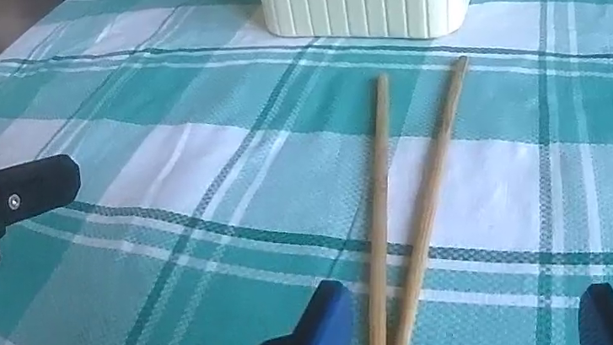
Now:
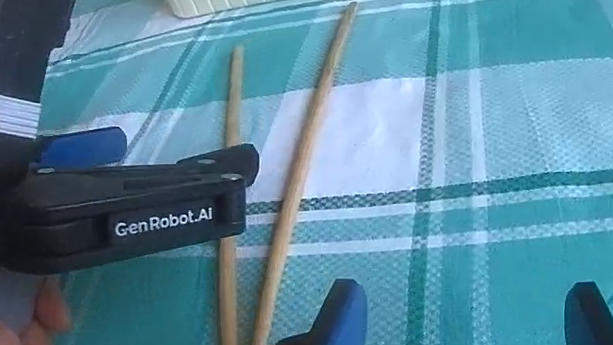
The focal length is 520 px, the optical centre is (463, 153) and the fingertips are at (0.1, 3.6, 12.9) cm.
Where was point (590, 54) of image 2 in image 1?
out of view
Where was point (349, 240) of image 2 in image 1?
[478, 292]
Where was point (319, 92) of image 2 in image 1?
[438, 143]
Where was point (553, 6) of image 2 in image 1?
out of view
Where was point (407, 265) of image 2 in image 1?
[534, 321]
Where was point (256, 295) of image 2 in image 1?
[391, 333]
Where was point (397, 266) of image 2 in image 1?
[525, 321]
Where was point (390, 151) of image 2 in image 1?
[512, 212]
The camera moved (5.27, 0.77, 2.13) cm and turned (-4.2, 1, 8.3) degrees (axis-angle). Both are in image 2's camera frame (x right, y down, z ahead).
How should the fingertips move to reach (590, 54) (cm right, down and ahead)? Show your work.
In image 1: out of view, so can't triangulate
Depth by eye: about 25.5 cm
Right of the camera: about 6.5 cm
Down from the camera: about -5.0 cm
Offset = (right, down, depth) - fingertips = (6.5, -5.0, 25.5) - (0.1, 3.6, 12.9) = (6.4, -8.6, 12.6) cm
Between the fingers? no
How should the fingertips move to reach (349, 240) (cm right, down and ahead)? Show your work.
In image 1: (478, 292)
Lens distortion: small
With the camera's turn undone = (478, 292) rotated by (4.2, -1, -8.3) degrees = (486, 249)
Disparity in x = 486 - 349 = 137 px
Pixels from centre = 486 - 463 = 23 px
Depth = (focal length * move right - pixels from centre * move ahead) / disparity = (520 * 5.27 - 23 * 2.13) / 137 = (2740.4 - 48.99) / 137 = 2691.41 / 137 = 19.6 cm
Right of the camera: about -4.4 cm
Down from the camera: about 3.4 cm
Offset = (right, down, depth) - fingertips = (-4.4, 3.4, 19.6) - (0.1, 3.6, 12.9) = (-4.5, -0.2, 6.7) cm
Between the fingers? no
